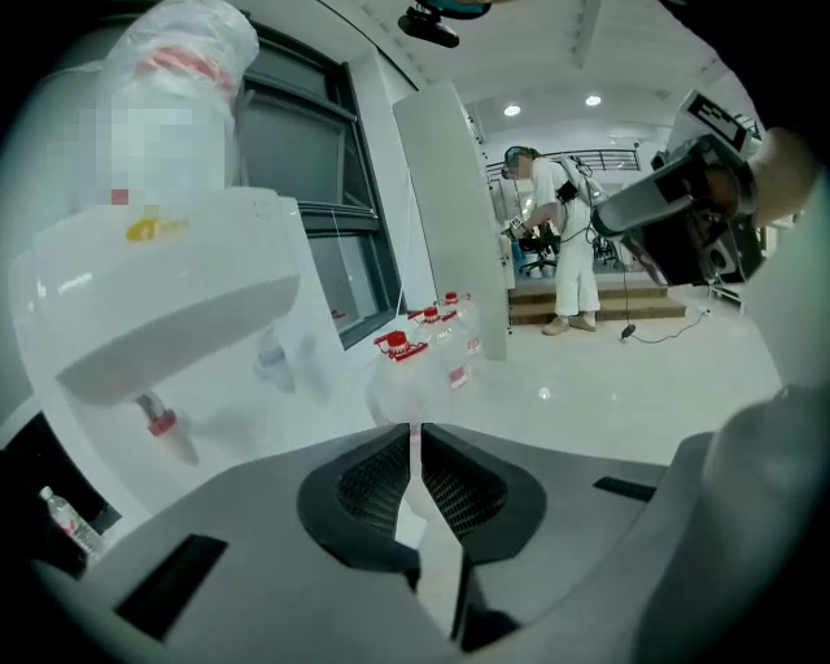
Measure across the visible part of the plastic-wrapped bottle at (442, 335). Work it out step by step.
True span ≈ 35.6 cm
Endpoints: (424, 312), (469, 371)
Span in pixels = √((469 - 424)² + (371 - 312)²) = 74 px
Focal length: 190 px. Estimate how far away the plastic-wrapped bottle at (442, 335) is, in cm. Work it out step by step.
Depth = focal length × true span / span in pixels = 190 × 35.6 / 74 = 91.4 cm
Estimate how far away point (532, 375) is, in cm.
105.1
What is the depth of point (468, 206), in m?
1.042
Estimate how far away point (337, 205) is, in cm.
95.4
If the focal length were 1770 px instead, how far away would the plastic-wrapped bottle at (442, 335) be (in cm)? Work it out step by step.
Depth = focal length × true span / span in pixels = 1770 × 35.6 / 74 = 851.5 cm
